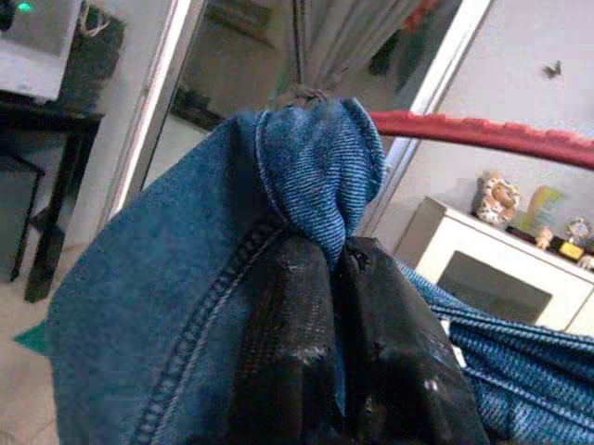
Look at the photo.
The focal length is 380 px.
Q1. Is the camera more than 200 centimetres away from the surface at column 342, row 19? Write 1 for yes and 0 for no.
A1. 0

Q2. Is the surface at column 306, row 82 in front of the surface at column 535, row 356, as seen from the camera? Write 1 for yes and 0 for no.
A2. 0

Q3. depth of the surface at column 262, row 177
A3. 9.6 centimetres

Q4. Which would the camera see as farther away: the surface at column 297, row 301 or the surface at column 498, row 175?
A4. the surface at column 498, row 175

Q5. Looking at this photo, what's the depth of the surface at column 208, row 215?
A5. 10.8 centimetres

